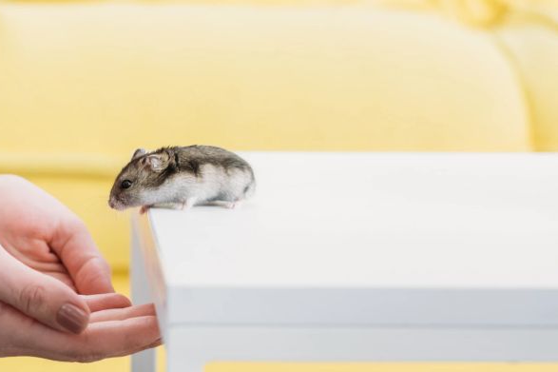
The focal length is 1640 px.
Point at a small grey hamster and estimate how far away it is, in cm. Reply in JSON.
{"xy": [182, 178], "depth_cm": 84.5}
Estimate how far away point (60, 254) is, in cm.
92.2
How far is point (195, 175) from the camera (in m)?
0.86
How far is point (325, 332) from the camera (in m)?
0.67
